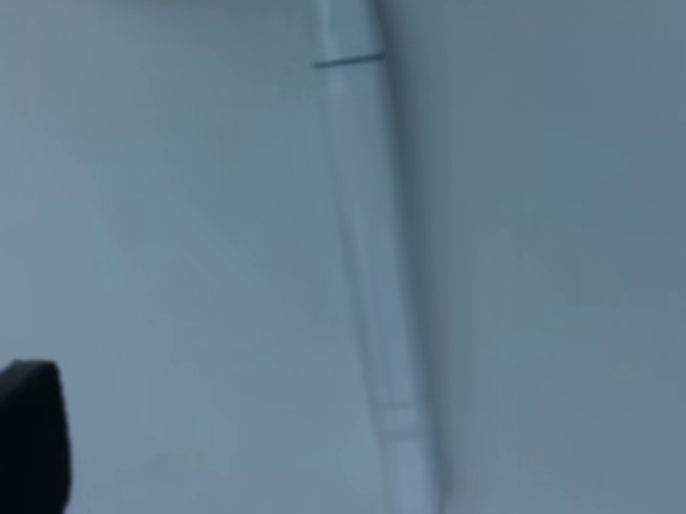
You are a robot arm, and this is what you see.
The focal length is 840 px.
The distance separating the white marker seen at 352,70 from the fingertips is 3.7 inches.
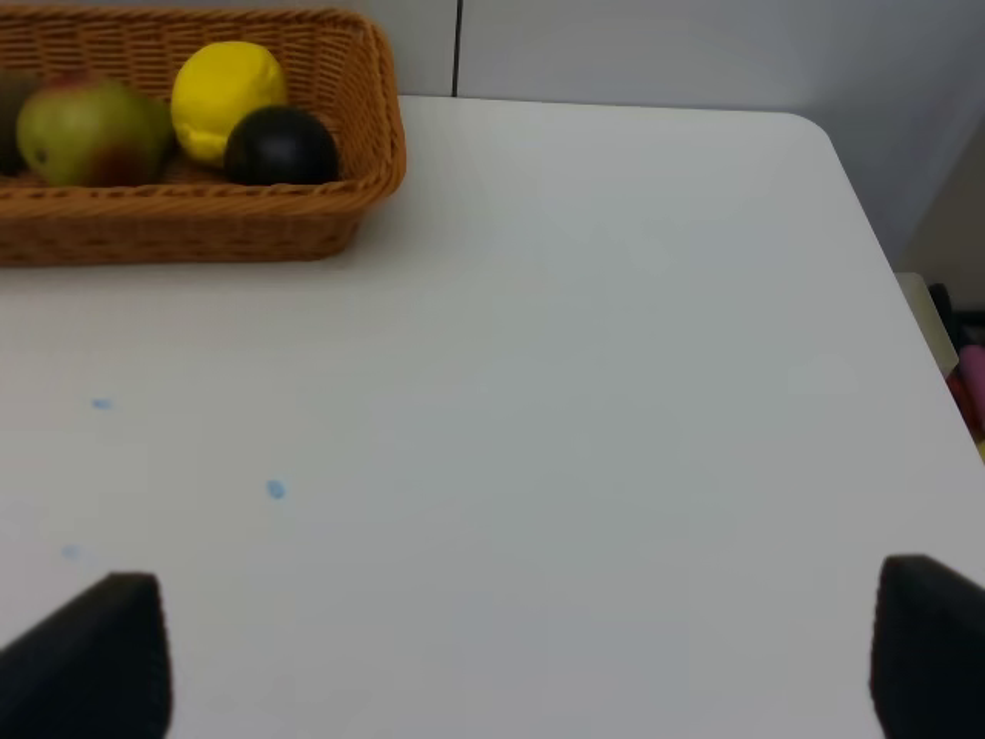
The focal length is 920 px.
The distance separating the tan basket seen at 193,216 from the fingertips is 16.0 inches.
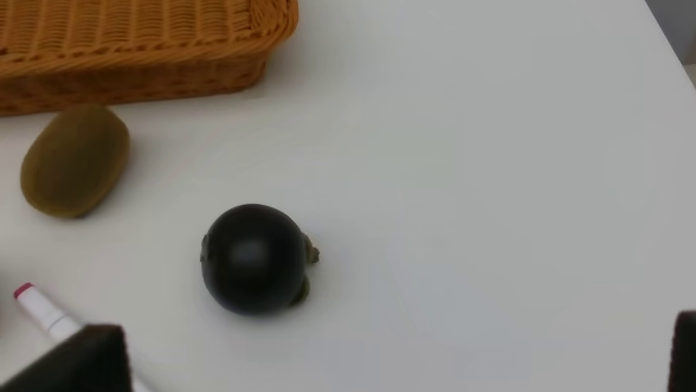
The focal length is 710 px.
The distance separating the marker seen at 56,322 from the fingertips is 13.6 inches.
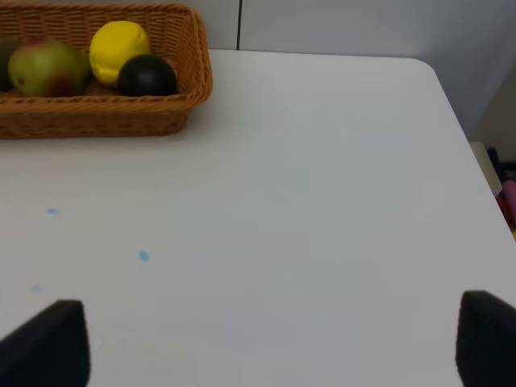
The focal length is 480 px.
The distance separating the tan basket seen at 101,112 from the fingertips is 16.0 inches.
